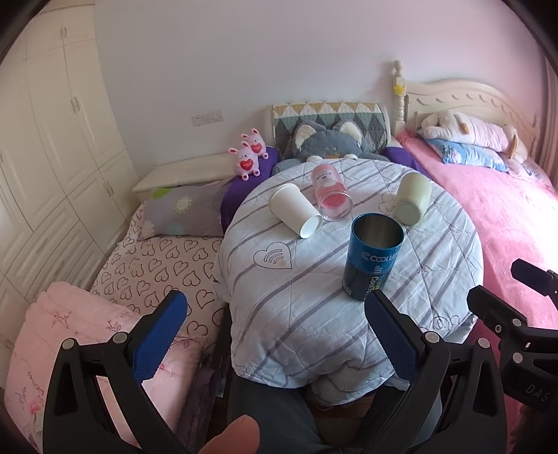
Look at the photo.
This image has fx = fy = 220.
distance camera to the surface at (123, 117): 1374 mm
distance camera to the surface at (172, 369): 462 mm
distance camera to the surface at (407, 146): 1018 mm
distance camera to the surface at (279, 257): 359 mm
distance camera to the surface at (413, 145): 1022 mm
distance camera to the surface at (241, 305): 336 mm
